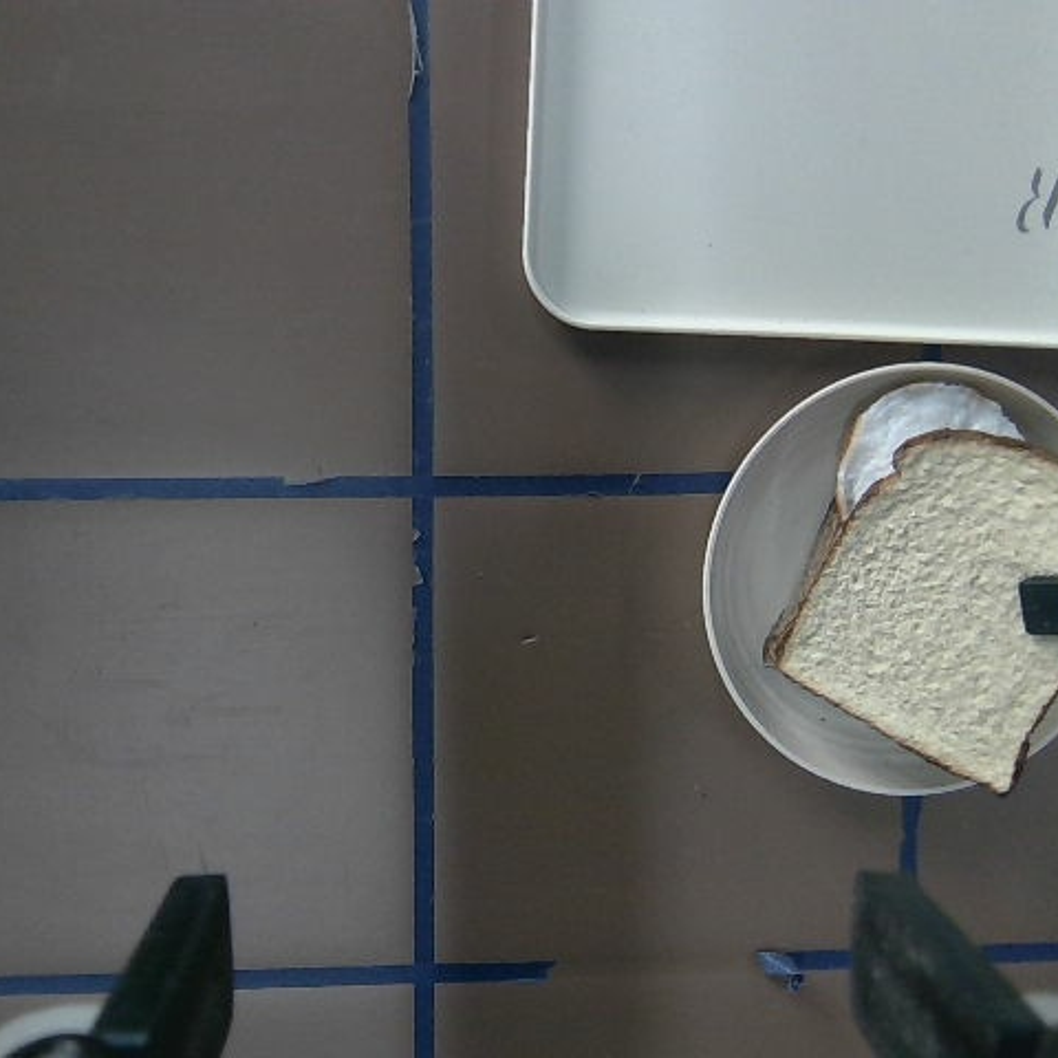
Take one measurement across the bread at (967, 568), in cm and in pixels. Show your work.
Actual size ≈ 13.6 cm
Opposite edges: (877, 727), (1036, 450)
Apparent size = √((1036 − 877)² + (727 − 450)²) = 319 px
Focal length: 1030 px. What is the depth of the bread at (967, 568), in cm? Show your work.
Distance = focal length × actual size ÷ apparent size = 1030 × 13.6 ÷ 319 = 43.9 cm
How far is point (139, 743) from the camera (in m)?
0.50
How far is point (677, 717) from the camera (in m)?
0.51
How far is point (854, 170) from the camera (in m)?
0.46
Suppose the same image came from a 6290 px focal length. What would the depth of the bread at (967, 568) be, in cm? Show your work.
Distance = focal length × actual size ÷ apparent size = 6290 × 13.6 ÷ 319 = 268.2 cm
